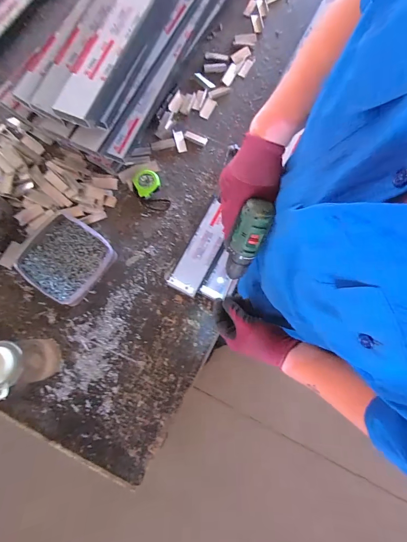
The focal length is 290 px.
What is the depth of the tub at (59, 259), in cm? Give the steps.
Opposite edges: (90, 227), (35, 289)
Real size ≈ 21.1 cm
Size in pixels = √((90 − 35)² + (289 − 227)²) = 83 px
Distance = focal length × real size ÷ size in pixels = 290 × 21.1 ÷ 83 = 73.7 cm
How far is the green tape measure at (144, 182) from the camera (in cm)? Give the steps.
Opposite edges: (135, 192), (157, 173)
Real size ≈ 7.6 cm
Size in pixels = √((157 − 135)² + (192 − 173)²) = 29 px
Distance = focal length × real size ÷ size in pixels = 290 × 7.6 ÷ 29 = 76.0 cm
